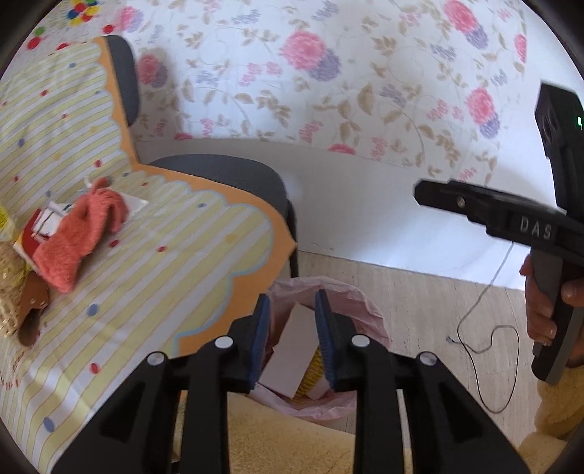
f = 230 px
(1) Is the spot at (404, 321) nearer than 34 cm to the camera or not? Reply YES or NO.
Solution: NO
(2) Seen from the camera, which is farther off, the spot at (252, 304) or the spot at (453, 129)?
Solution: The spot at (453, 129)
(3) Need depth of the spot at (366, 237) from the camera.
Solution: 76.0 cm
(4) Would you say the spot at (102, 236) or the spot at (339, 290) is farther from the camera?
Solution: The spot at (339, 290)
